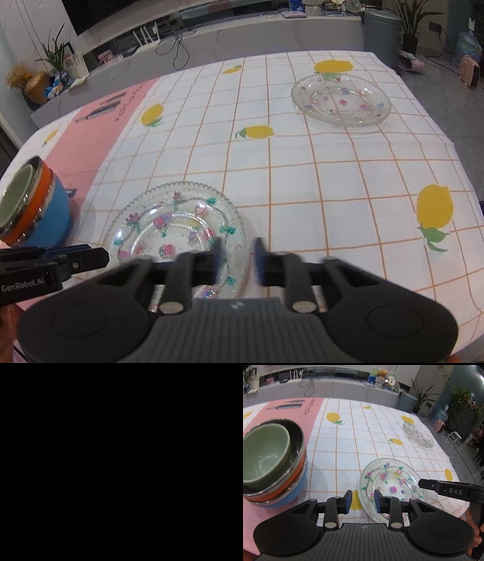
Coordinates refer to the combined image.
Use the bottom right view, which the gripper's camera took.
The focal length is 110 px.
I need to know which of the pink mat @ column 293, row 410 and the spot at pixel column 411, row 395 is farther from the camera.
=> spot at pixel column 411, row 395
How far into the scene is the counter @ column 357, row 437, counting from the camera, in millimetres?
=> 303
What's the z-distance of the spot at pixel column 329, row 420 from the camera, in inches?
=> 13
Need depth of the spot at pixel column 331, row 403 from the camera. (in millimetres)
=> 405
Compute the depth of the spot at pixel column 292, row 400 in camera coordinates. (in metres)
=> 0.37
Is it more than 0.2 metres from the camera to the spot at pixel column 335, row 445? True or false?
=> true
